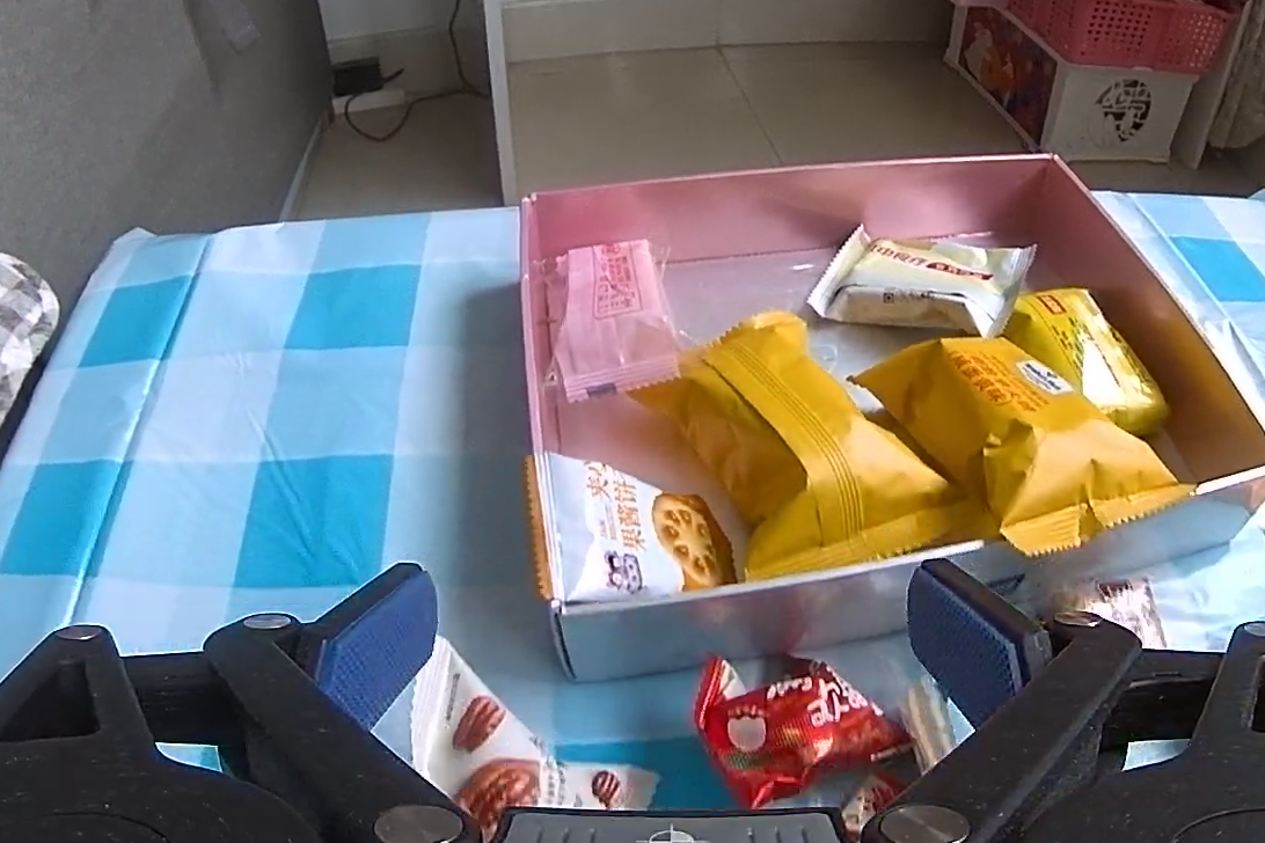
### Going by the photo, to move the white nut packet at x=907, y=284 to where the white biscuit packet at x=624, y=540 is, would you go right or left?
Left

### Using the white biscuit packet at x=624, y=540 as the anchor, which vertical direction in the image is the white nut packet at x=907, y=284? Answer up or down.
Up

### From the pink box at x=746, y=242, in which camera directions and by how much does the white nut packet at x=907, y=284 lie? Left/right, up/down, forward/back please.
0.062 metres to the right, then 0.023 metres down, then 0.047 metres back

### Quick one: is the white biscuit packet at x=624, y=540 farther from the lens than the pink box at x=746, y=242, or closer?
Closer

